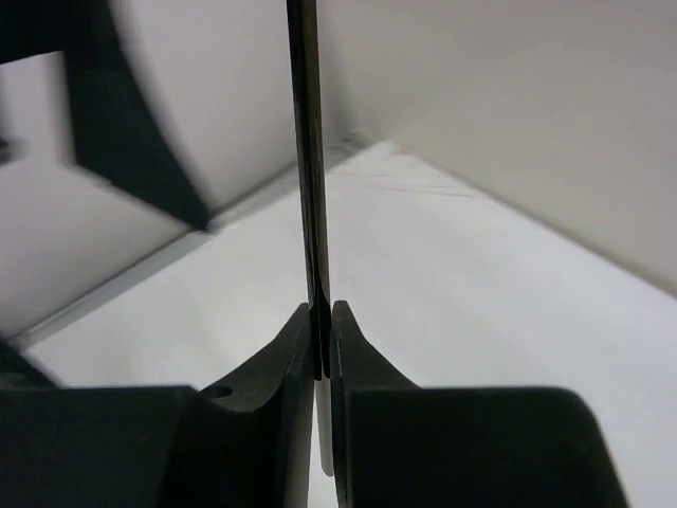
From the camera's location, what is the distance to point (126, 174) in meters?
0.186

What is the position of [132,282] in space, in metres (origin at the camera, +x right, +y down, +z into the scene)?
(-0.324, 0.039, 0.649)

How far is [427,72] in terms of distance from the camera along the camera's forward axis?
0.557 metres

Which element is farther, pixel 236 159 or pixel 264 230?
pixel 236 159

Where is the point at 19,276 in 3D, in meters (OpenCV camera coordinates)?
(-0.500, 0.031, 0.643)

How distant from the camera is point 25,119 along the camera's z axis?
54.5cm

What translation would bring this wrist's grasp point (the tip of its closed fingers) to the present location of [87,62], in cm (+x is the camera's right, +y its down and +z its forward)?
(-9.2, -9.4, 1.0)

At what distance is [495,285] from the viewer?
0.488 meters

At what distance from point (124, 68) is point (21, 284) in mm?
652

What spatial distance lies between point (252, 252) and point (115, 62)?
46.5cm

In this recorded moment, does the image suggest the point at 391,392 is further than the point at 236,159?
No

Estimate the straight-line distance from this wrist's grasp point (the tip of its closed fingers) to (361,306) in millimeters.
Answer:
364

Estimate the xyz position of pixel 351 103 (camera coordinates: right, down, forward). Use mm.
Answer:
(21, -283, 768)

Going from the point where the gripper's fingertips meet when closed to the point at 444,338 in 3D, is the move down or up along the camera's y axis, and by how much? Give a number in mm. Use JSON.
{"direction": "down", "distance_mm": 69}

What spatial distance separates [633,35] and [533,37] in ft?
0.302

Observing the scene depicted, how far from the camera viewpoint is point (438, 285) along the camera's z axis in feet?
1.661

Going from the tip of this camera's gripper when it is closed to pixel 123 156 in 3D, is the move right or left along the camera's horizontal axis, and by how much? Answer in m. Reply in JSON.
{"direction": "left", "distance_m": 0.089}

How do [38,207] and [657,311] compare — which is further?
[38,207]

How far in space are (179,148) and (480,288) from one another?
1.720 feet

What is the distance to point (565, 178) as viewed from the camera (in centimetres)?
47.2

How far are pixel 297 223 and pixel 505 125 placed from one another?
31.7cm

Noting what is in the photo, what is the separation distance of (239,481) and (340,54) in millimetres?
757

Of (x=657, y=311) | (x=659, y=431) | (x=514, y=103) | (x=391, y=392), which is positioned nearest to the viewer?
(x=391, y=392)

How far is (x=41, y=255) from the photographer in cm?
64.6

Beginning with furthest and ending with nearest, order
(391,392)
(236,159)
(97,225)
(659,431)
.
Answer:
(236,159)
(97,225)
(659,431)
(391,392)

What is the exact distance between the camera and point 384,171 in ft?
2.238

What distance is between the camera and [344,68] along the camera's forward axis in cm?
71.8
